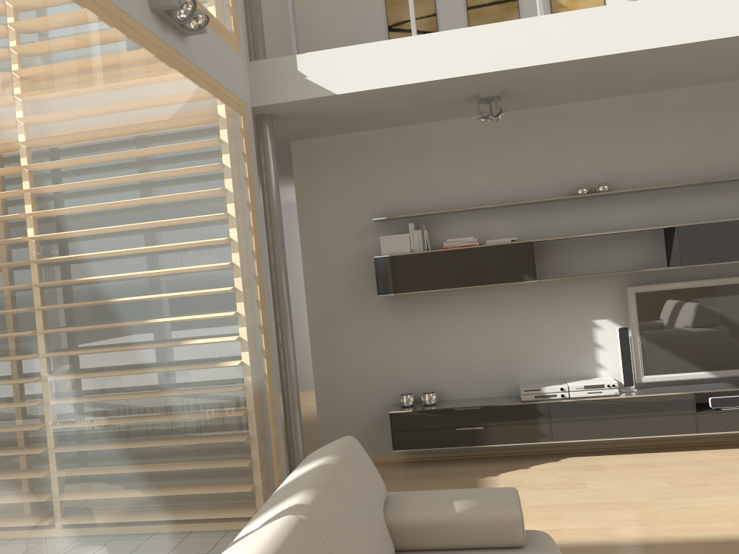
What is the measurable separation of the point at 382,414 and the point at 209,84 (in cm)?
294

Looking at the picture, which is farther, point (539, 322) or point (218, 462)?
point (539, 322)

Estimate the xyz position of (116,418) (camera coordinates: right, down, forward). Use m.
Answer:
(-0.92, 0.52, 2.34)

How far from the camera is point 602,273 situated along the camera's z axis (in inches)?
186

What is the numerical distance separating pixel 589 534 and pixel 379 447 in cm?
210

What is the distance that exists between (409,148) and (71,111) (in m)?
3.27

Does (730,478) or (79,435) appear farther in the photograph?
(730,478)

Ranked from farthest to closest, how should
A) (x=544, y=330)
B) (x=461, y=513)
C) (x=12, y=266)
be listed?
(x=544, y=330)
(x=461, y=513)
(x=12, y=266)

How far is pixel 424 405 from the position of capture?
197 inches

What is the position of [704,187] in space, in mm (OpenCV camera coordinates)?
(2531, -673, 4832)

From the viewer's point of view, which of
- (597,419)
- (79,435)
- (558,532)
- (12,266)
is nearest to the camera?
(12,266)

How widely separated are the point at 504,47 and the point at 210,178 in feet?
6.55

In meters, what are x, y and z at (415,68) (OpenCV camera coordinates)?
(0.29, -1.33, 4.07)

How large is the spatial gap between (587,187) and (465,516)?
3.20m

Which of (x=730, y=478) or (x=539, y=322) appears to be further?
(x=539, y=322)

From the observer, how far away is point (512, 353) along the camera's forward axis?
5.07m

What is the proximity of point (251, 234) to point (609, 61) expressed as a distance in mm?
2496

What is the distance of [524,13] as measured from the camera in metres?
5.03

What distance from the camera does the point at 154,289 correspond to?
2.71 m

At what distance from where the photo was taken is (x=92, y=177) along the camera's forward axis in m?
2.34

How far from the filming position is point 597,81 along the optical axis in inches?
175

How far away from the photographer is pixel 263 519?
188 centimetres

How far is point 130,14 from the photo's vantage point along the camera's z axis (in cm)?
273
